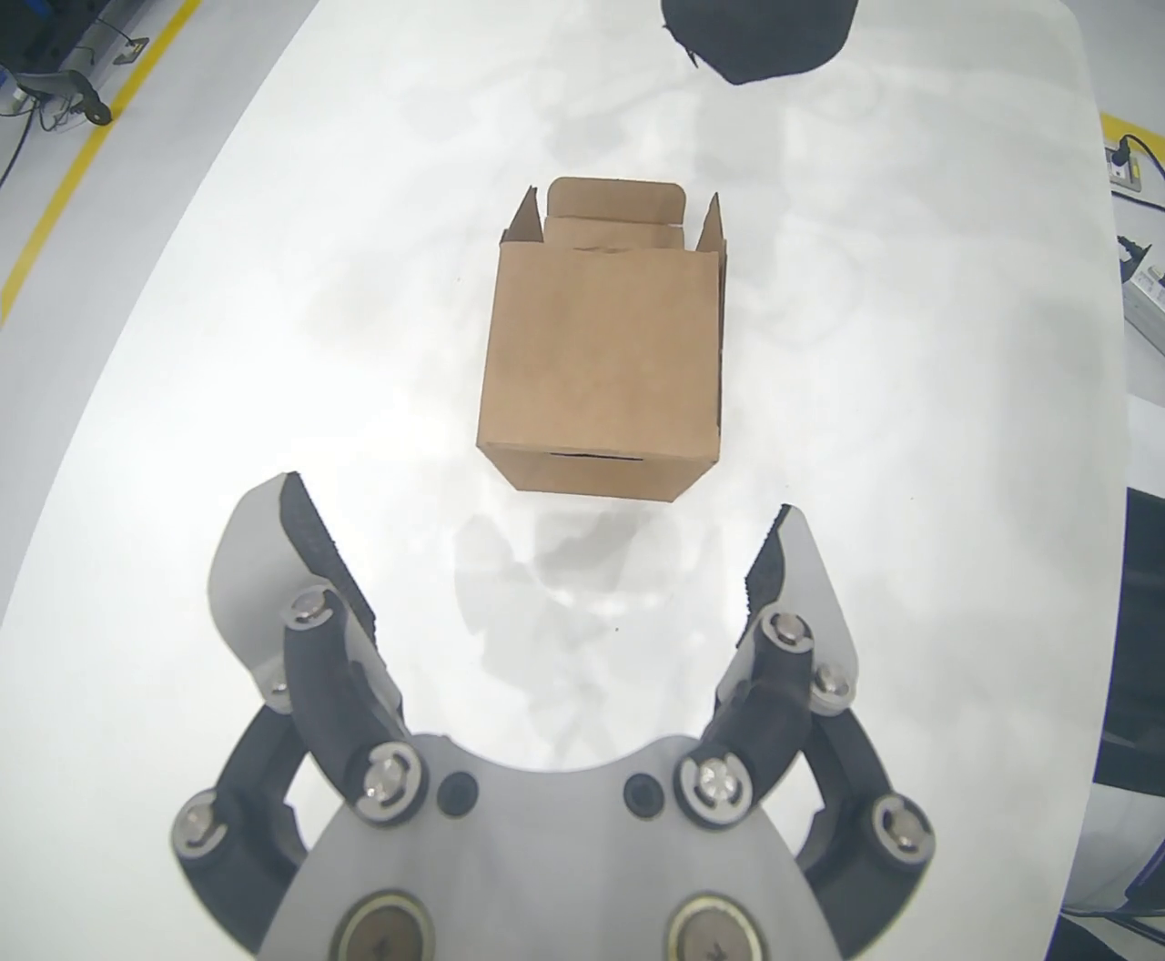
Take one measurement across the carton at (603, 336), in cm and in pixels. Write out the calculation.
Real size ≈ 8.1 cm
Opposite edges: (489, 328), (722, 346)
Apparent size = √((722 − 489)² + (346 − 328)²) = 234 px
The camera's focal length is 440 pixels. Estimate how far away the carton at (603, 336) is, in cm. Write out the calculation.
Distance = focal length × real size / apparent size = 440 × 8.1 / 234 = 15.2 cm
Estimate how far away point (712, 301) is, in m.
0.152
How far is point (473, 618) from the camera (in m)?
0.212
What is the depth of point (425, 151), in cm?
27.1
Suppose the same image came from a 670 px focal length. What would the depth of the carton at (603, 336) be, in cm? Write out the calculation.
Distance = focal length × real size / apparent size = 670 × 8.1 / 234 = 23.2 cm
